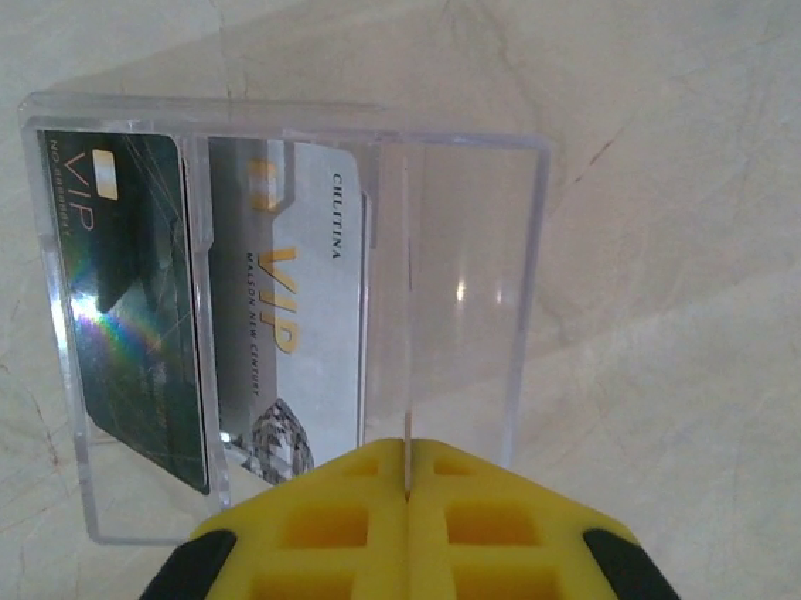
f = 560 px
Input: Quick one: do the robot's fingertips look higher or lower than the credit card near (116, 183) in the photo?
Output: lower
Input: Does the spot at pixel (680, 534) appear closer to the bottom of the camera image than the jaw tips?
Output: yes
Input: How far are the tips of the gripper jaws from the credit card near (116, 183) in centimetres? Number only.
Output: 9
